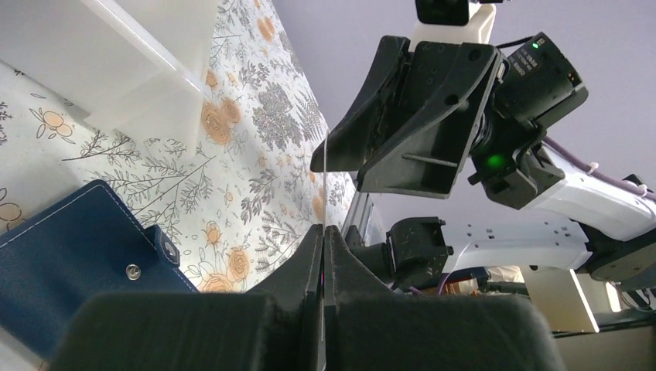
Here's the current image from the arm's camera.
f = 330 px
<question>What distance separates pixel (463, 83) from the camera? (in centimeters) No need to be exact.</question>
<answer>20</answer>
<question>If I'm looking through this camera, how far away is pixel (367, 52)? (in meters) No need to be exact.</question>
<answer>0.67</answer>
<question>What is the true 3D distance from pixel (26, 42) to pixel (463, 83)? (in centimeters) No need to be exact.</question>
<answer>24</answer>
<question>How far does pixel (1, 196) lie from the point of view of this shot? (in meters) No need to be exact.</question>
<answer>0.16</answer>
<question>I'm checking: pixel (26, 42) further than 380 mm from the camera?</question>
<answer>No</answer>
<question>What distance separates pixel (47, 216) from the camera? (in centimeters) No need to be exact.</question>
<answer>16</answer>
